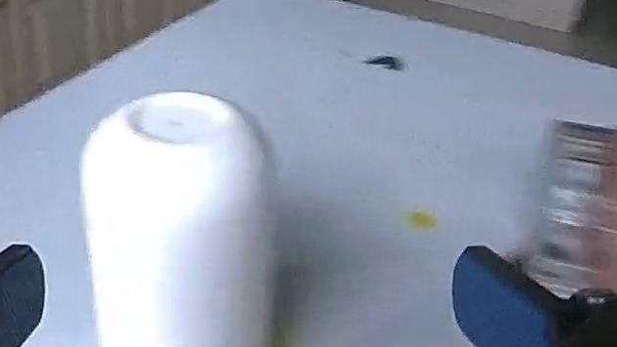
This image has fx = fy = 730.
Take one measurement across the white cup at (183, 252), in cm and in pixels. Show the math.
Physical span ≈ 6.3 cm
Edge pixels: (89, 262), (275, 244)
Span in pixels = √((275 - 89)² + (262 - 244)²) = 187 px
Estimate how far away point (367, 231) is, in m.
0.348
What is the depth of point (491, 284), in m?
0.125
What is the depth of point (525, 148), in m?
0.422
